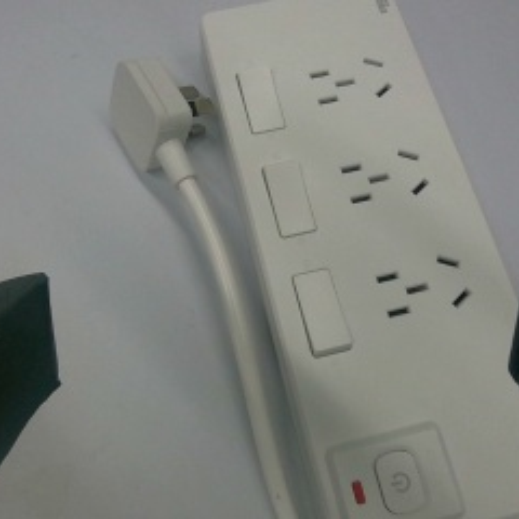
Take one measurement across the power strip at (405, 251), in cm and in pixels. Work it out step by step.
Actual size ≈ 8.6 cm
Edge pixels: (268, 301), (485, 222)
Size in pixels = √((485 − 268)² + (301 − 222)²) = 231 px
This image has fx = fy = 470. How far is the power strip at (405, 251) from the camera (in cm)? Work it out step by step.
Depth = focal length × actual size / size in pixels = 470 × 8.6 / 231 = 17.5 cm
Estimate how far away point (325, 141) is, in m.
0.184
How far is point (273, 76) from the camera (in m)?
0.193
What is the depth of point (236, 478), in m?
0.172
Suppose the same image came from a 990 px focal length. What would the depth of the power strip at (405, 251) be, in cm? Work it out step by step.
Depth = focal length × actual size / size in pixels = 990 × 8.6 / 231 = 36.9 cm
